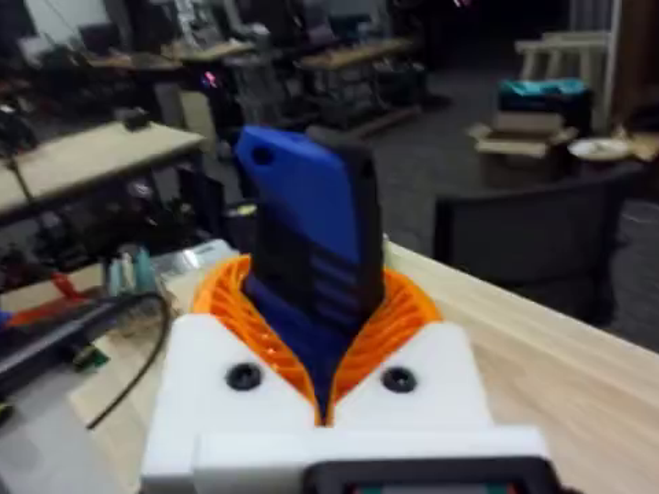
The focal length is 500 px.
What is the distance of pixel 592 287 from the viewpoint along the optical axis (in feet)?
4.31

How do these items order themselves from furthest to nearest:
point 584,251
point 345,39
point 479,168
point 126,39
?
point 345,39 > point 126,39 > point 479,168 > point 584,251

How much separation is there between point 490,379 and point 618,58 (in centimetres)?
299.6

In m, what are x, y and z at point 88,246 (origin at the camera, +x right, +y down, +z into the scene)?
(-1.044, -0.003, 2.135)

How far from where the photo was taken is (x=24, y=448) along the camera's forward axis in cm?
29.3

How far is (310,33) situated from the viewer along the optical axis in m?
4.67

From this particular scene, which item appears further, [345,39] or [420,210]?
[345,39]

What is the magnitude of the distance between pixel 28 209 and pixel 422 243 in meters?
1.81

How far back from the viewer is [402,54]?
504.7 cm

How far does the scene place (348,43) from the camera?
5.00m

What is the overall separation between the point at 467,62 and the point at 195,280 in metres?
5.44

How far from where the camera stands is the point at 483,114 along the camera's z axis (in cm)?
464.0

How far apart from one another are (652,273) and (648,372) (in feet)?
6.63

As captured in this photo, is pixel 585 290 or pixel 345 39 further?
pixel 345 39

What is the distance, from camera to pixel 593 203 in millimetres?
1209

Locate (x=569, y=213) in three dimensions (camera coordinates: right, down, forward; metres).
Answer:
(0.570, -0.081, 1.220)

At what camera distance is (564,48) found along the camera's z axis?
3.35 m

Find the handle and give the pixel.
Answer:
(310, 247)
